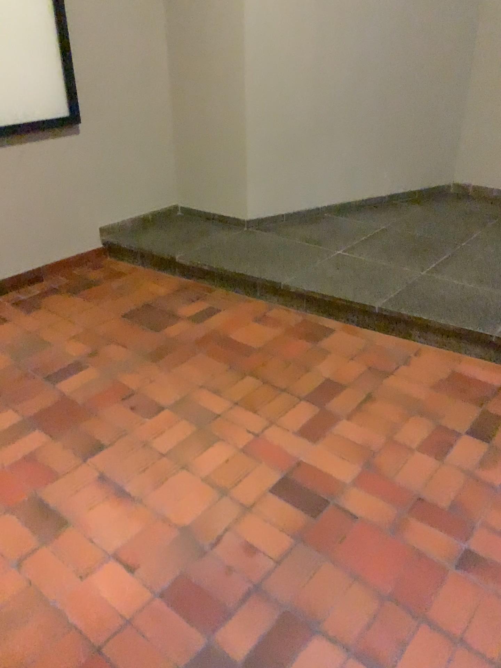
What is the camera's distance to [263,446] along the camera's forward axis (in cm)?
211

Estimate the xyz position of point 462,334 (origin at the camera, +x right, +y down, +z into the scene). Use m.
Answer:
(1.01, 0.03, 2.64)

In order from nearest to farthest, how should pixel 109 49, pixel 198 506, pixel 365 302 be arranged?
1. pixel 198 506
2. pixel 365 302
3. pixel 109 49

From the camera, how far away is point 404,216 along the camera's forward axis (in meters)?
3.99

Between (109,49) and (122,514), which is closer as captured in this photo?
(122,514)

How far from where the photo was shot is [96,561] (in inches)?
65.3

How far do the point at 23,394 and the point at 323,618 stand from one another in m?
1.56

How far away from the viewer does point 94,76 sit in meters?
3.31

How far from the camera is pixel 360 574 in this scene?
1.61 m

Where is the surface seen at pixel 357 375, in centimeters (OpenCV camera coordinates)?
(49, 22, 250)

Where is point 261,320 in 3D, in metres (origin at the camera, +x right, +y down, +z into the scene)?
(0.06, -0.03, 2.95)

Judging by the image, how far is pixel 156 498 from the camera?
1.87m

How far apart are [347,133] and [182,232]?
4.45ft

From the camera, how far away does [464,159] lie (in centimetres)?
440

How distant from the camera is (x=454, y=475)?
1952 millimetres

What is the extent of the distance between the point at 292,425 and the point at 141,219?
7.38 ft

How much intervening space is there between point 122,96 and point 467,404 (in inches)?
108

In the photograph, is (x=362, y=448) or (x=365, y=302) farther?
(x=365, y=302)

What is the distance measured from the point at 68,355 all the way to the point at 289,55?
229cm

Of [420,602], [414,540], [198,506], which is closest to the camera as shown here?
[420,602]

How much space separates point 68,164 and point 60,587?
254 cm

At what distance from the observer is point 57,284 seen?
3355 mm

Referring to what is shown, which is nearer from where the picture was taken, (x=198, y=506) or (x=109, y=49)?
(x=198, y=506)
